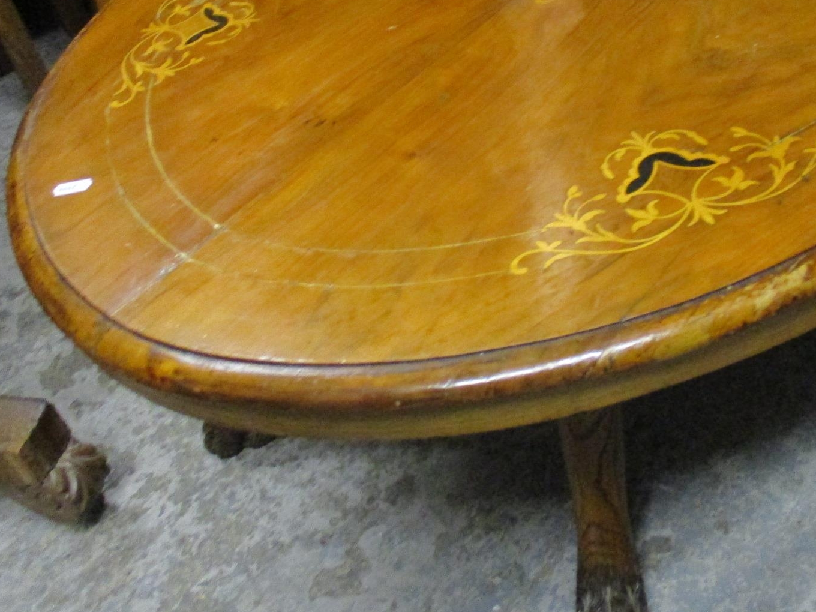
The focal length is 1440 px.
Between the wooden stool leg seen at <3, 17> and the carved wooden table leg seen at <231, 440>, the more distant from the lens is the wooden stool leg.
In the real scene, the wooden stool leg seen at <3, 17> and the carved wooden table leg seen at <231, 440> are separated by 2.3 feet, point to point.
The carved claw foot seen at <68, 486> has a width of 0.3 feet.
